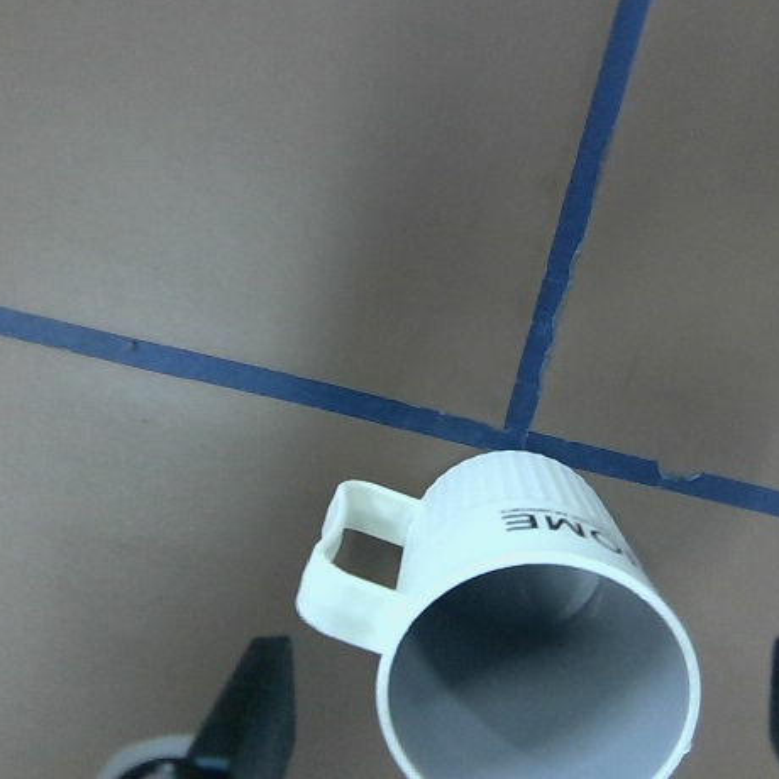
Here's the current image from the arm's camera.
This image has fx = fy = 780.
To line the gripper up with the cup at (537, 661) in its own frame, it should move 1.3 cm right and 5.6 cm down.
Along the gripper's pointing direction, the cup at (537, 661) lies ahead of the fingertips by 11.2 cm.
